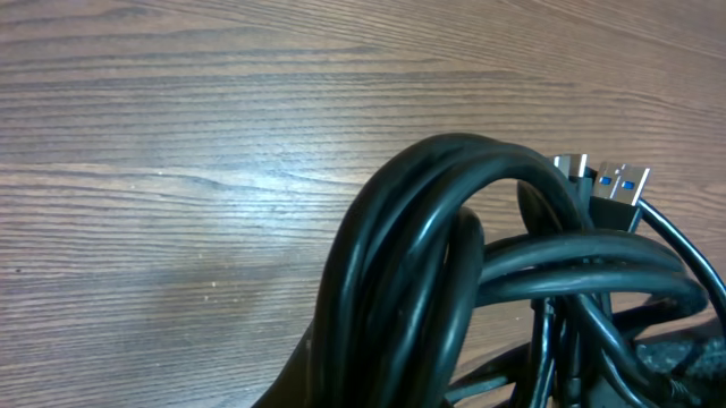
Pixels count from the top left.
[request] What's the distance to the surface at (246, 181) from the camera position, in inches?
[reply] Around 11.1 inches
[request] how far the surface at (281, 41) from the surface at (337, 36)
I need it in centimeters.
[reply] Around 5.0 centimeters
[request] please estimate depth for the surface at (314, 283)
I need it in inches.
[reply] Around 11.5 inches
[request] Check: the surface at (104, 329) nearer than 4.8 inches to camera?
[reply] Nope
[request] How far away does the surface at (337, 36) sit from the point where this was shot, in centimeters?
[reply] Around 32.5 centimeters
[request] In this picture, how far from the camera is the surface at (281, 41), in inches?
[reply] Around 12.0 inches
